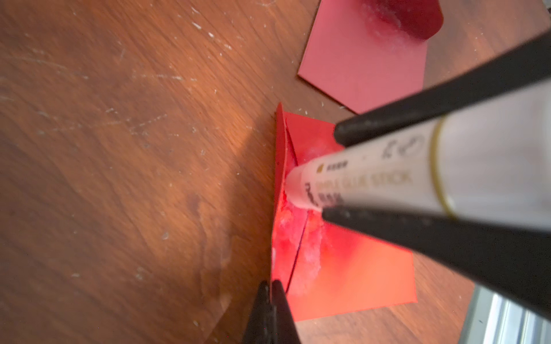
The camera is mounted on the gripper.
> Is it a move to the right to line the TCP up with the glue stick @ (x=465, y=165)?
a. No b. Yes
b
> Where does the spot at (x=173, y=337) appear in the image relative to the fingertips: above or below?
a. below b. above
a
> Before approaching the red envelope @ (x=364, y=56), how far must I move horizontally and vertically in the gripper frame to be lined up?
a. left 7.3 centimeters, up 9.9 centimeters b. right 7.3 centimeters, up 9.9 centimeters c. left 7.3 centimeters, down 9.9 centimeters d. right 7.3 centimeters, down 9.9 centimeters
b
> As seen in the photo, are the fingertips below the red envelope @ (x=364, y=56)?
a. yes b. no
a
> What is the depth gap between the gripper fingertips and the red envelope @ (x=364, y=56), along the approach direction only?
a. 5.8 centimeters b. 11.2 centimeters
b
